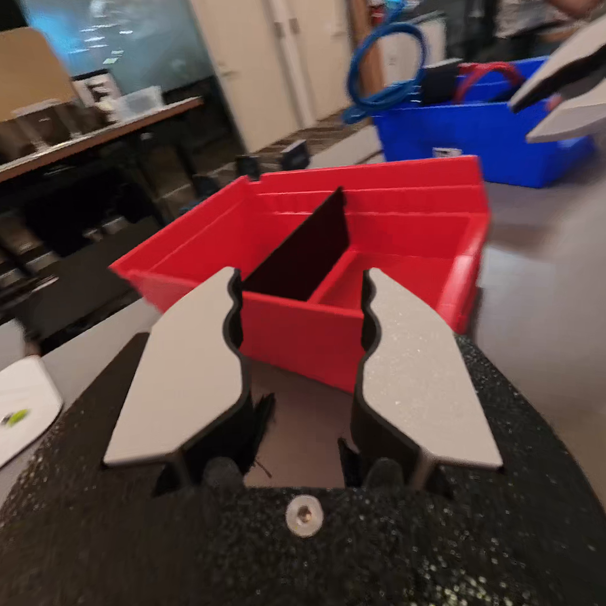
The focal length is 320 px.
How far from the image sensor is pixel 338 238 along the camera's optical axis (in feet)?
1.186

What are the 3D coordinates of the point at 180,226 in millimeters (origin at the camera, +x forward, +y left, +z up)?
(354, 138, 85)

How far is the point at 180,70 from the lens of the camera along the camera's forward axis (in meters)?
3.325

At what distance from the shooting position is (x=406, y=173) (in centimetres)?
30.9

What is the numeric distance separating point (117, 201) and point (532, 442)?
1783mm

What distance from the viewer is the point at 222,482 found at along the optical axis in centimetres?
5.8

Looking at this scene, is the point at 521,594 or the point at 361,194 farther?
the point at 361,194

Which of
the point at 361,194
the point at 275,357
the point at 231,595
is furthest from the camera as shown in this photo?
the point at 361,194

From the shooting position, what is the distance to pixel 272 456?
0.745 feet

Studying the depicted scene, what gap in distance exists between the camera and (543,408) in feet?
0.674

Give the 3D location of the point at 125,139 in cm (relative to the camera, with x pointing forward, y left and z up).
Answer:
(145.5, 82.9, 76.0)

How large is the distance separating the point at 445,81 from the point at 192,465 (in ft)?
2.002

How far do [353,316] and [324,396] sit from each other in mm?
111

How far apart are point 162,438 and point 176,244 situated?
12.70 inches

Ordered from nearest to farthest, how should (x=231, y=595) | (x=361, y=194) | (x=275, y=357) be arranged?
(x=231, y=595), (x=275, y=357), (x=361, y=194)

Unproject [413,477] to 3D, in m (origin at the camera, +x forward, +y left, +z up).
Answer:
(0.067, -0.023, -0.036)

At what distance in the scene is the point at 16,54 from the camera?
110.6 centimetres

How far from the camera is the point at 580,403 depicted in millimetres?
202

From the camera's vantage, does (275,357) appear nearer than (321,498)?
No

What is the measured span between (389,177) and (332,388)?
0.216 metres

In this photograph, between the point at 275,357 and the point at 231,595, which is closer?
the point at 231,595

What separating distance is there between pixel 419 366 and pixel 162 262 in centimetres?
31.7

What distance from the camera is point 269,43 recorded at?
12.524 ft
